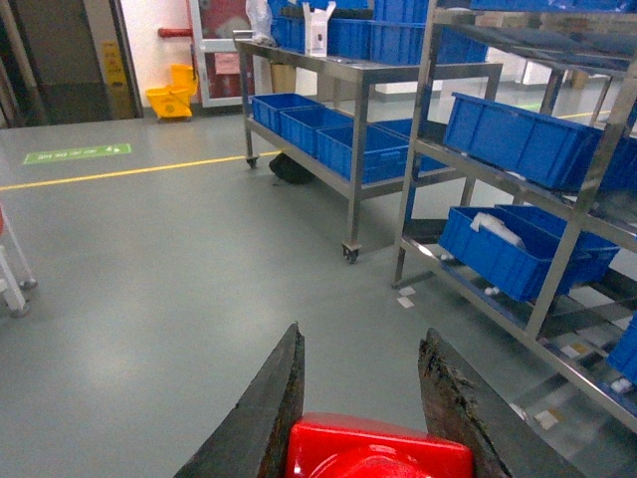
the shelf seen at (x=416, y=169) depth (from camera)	1.5 meters
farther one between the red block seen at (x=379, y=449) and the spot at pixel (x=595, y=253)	The spot at pixel (x=595, y=253)
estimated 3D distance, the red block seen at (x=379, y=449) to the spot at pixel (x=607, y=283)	2.0 meters
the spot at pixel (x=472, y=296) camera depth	1.4 meters
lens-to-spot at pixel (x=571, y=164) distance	1.1 meters
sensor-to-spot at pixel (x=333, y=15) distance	2.0 meters
